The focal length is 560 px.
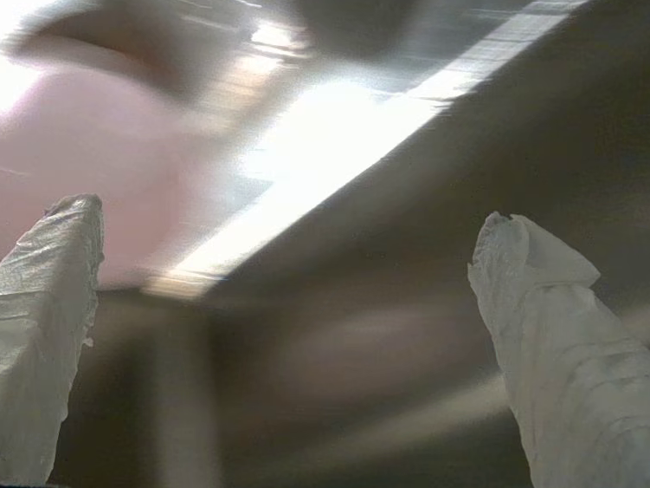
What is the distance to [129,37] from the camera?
24.2 cm

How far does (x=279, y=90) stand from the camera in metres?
0.276

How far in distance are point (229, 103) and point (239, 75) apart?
0.66 inches

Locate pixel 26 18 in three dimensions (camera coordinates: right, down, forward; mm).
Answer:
(-133, -101, 232)

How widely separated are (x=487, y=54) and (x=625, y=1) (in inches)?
2.30

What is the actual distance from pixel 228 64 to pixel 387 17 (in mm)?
79

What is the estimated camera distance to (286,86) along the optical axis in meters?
0.275

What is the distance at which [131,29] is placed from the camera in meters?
0.239

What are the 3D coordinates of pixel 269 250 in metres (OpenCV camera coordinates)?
(-0.036, 0.004, 0.347)

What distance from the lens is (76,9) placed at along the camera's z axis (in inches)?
9.04

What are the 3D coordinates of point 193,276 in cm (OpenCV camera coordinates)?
(-8.5, 2.1, 34.7)

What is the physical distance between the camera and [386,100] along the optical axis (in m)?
0.290

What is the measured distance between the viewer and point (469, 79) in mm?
290

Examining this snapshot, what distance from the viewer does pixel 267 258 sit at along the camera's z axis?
34.8 cm

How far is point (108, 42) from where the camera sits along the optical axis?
243 mm
